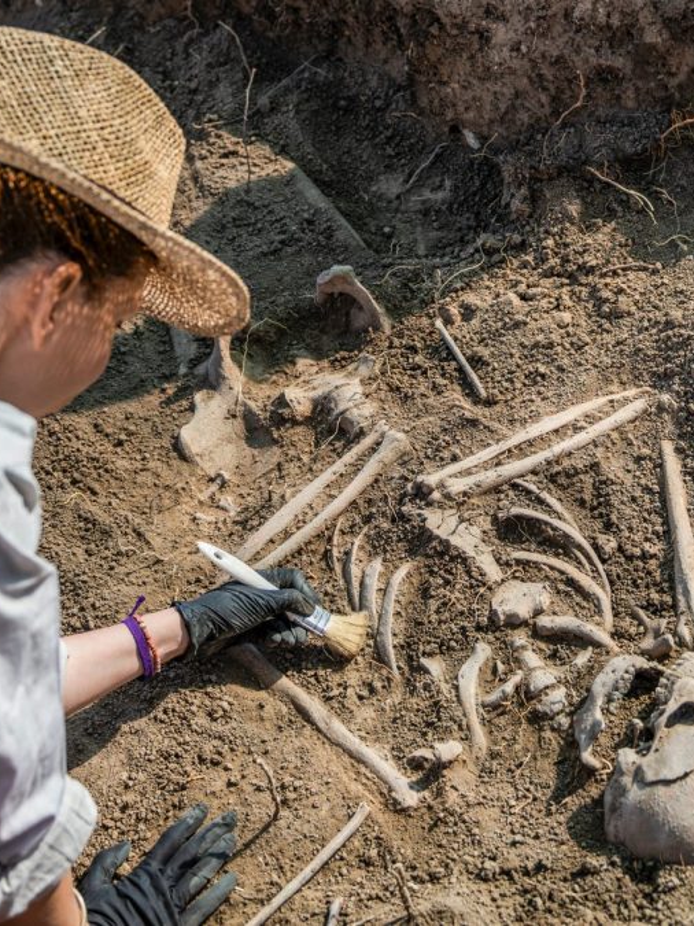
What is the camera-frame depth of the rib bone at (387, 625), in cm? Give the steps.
Edge pixels: (408, 561), (392, 674)
True span parallel to the image plane ~ 33.2 cm
Apparent span = sqrt((408 - 392)**2 + (674 - 561)**2) = 114 px
Focal length ~ 1310 px
Depth = focal length * true span / apparent span = 1310 * 33.2 / 114 = 381.5 cm
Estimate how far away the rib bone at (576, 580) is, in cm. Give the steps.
Edge pixels: (509, 552), (612, 629)
True span parallel to the image plane ~ 36.9 cm
Apparent span = sqrt((612 - 509)**2 + (629 - 552)**2) = 129 px
Depth = focal length * true span / apparent span = 1310 * 36.9 / 129 = 374.7 cm
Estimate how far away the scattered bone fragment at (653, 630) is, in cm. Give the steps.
Edge pixels: (641, 609), (641, 655)
True span parallel to the image plane ~ 12.5 cm
Apparent span = 655 - 609 = 46 px
Depth = focal length * true span / apparent span = 1310 * 12.5 / 46 = 356.0 cm
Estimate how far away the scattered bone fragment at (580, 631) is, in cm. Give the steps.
Edge pixels: (532, 626), (616, 644)
True span parallel to the image plane ~ 24.0 cm
Apparent span = sqrt((616 - 532)**2 + (644 - 626)**2) = 86 px
Depth = focal length * true span / apparent span = 1310 * 24.0 / 86 = 365.6 cm
